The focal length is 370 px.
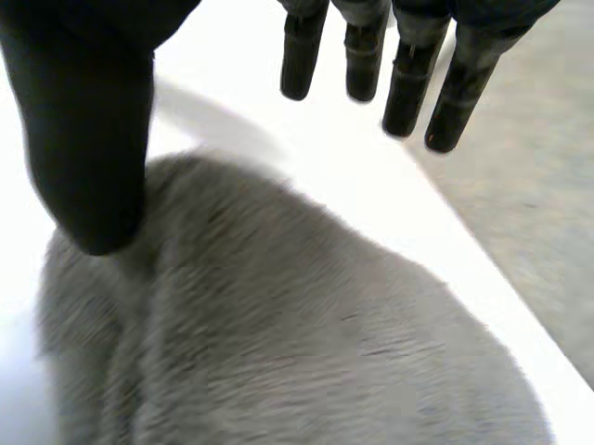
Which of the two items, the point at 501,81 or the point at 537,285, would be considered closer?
the point at 537,285

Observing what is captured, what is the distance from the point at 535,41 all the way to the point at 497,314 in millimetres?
507

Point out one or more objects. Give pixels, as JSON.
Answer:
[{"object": "grey towel", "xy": [306, 344]}]

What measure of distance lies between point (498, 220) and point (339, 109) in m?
0.338

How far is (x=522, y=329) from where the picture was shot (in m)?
0.465

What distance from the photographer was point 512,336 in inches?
16.96

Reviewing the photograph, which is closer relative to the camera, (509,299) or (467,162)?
(509,299)

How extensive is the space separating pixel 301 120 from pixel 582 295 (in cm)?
45.9

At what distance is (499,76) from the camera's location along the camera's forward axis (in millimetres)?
676

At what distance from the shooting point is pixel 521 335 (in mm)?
450

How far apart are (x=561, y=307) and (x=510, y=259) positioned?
98mm

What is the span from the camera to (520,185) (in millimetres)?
603

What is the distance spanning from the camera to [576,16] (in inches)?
23.48

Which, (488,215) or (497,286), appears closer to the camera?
(497,286)

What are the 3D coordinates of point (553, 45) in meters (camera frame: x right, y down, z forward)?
(0.441, -0.295, 0.614)

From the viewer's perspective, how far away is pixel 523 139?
61.7 centimetres

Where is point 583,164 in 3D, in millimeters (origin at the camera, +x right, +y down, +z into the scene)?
(433, -82, 541)

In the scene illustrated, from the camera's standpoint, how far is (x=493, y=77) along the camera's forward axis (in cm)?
68.5
